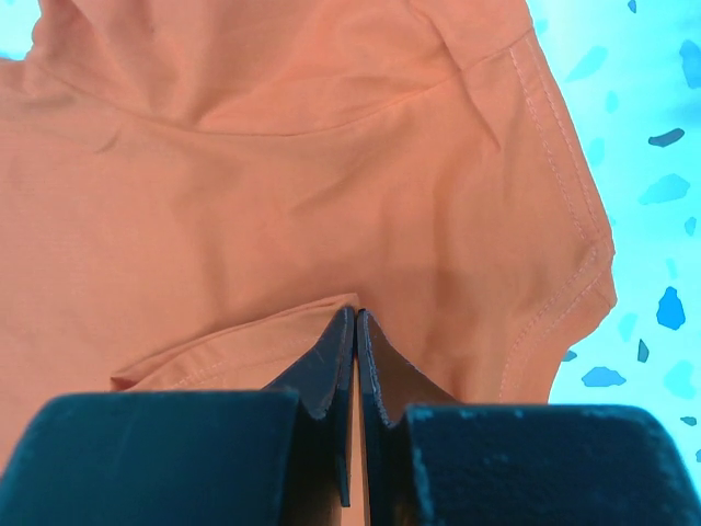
> Where along the depth axis is the point at x=154, y=56, counting from the camera? In cm, please.
approx. 17.9 cm
> Quick one: depth of the point at x=536, y=30? In cm, please.
approx. 17.1 cm
> please estimate depth for the point at x=551, y=125
In cm, please.
approx. 17.9 cm
> How far into the scene is the point at x=314, y=313, counting from the camera? In cm, please.
approx. 20.1 cm
> What's the depth to the point at x=292, y=77? In cm, please.
approx. 17.9 cm
> Could you estimate how far the point at x=663, y=273 is from the camera? In cm, please.
approx. 19.4 cm
